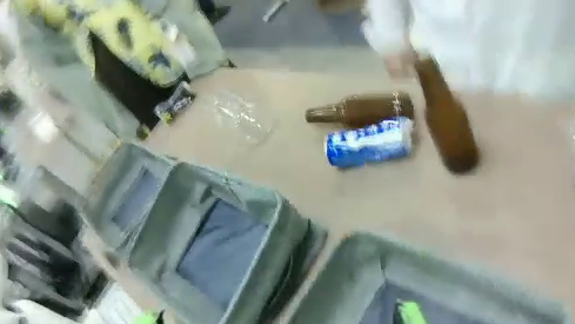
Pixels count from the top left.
In this photo, of the blue can and the grey basket located at x=225, y=250, the one closer to the camera is the blue can.
To fit around the blue can, the fingers should spread 53mm.
From the grey basket located at x=225, y=250 to the blue can located at x=383, y=140 it is 319mm.
